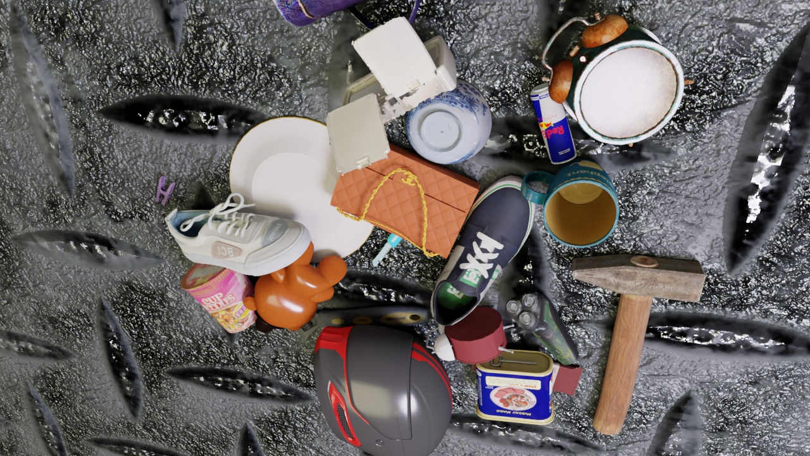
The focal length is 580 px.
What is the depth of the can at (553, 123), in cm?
69.8
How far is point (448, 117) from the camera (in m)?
0.70
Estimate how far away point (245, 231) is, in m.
0.78
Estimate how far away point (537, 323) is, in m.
0.79
